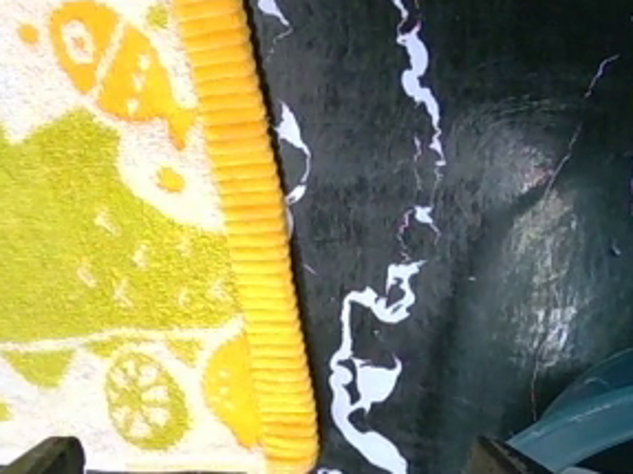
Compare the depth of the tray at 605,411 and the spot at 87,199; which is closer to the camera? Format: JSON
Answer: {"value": "tray at 605,411"}
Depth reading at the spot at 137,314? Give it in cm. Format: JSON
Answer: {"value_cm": 28.6}
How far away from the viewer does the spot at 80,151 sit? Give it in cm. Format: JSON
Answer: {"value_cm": 26.7}
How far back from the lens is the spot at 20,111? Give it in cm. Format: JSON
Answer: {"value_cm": 26.7}
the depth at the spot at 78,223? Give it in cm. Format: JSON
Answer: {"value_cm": 27.8}
